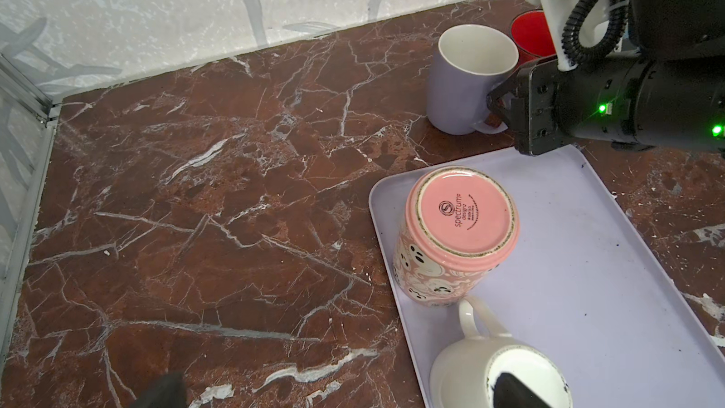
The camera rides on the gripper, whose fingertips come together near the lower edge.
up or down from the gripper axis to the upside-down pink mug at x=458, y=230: down
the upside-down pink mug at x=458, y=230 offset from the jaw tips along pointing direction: 14.0cm
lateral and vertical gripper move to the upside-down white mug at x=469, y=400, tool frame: right: 8.8cm and down: 10.9cm
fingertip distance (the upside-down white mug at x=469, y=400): 15.8cm
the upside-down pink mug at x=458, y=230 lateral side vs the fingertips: right
